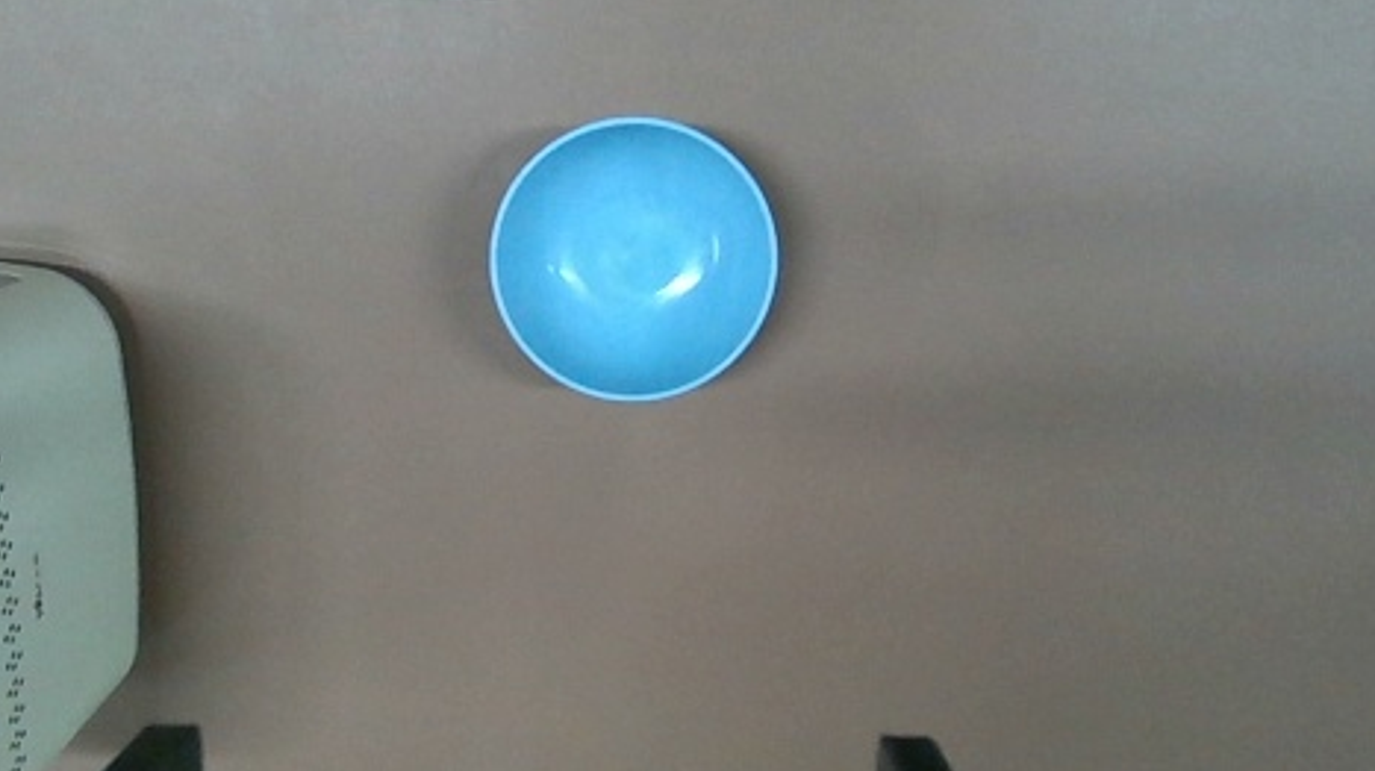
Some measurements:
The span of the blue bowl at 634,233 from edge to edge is 13.9 centimeters.
